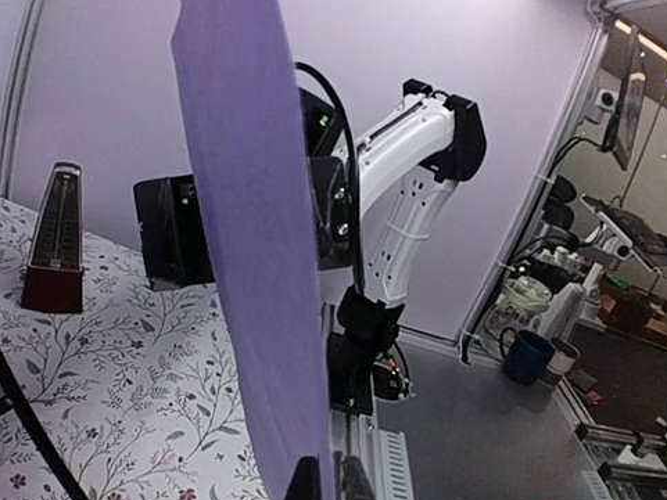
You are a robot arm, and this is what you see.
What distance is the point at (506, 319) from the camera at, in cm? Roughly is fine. ~95 cm.
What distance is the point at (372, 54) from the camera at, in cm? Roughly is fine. ~77 cm.
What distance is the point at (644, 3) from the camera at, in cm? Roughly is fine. ~59 cm.
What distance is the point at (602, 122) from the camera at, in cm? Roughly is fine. ~78 cm.
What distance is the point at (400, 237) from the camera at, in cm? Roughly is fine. ~62 cm.
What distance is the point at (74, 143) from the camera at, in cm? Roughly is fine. ~82 cm.
